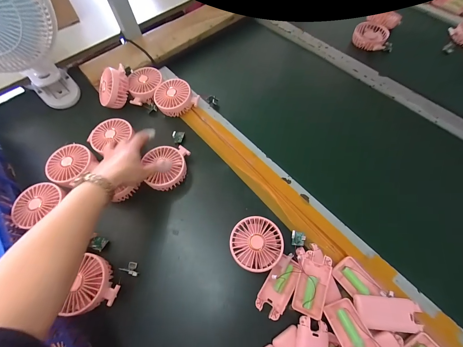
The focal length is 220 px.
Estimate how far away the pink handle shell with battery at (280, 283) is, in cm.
36.9
